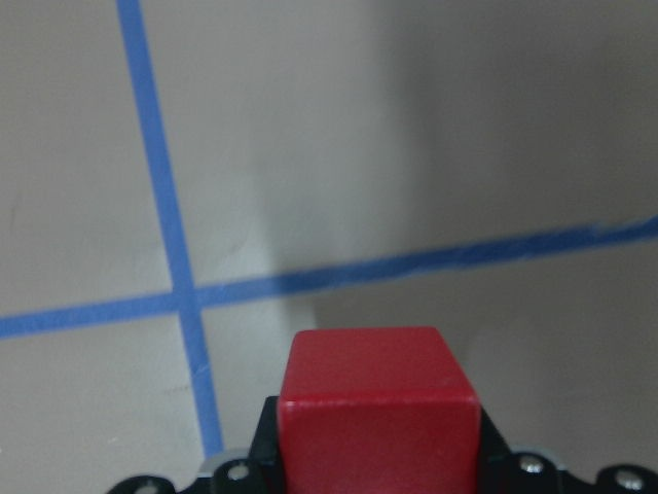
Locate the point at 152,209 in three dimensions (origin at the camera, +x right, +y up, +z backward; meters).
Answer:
(-0.078, 0.017, -0.208)

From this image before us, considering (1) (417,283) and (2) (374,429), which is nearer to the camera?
(2) (374,429)

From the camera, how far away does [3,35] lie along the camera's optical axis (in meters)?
0.201

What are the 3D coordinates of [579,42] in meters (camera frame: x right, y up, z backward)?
(0.098, 0.082, -0.188)

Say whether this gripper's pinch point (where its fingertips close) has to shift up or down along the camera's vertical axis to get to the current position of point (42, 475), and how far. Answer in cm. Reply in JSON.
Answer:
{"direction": "down", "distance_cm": 5.2}

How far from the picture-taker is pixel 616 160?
193 mm

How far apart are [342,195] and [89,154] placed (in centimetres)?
11.1

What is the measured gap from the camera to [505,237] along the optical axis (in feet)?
0.656

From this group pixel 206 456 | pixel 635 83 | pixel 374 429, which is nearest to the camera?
pixel 374 429

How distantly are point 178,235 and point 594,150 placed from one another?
17.8 centimetres

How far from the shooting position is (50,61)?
0.202 m

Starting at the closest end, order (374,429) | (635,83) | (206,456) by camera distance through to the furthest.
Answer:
(374,429) < (635,83) < (206,456)

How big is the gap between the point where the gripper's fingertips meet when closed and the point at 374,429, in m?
0.049

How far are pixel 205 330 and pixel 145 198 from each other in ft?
0.210

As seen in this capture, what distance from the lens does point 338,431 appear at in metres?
0.114

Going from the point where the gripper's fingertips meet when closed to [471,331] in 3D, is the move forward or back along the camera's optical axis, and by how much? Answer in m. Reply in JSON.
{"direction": "forward", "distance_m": 0.046}

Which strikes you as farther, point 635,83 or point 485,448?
point 635,83

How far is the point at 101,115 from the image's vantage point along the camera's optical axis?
0.668ft

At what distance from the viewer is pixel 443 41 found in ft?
0.627

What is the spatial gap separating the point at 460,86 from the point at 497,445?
0.137 meters

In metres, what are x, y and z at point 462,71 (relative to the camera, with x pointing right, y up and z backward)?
(0.053, 0.072, -0.192)

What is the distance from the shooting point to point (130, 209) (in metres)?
0.208

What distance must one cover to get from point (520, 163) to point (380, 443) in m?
0.133

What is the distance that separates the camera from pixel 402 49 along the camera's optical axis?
0.632ft

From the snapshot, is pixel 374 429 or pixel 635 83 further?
pixel 635 83

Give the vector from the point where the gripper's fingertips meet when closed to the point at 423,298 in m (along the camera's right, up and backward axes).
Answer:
(0.027, 0.036, -0.046)

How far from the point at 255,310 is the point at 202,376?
0.131ft
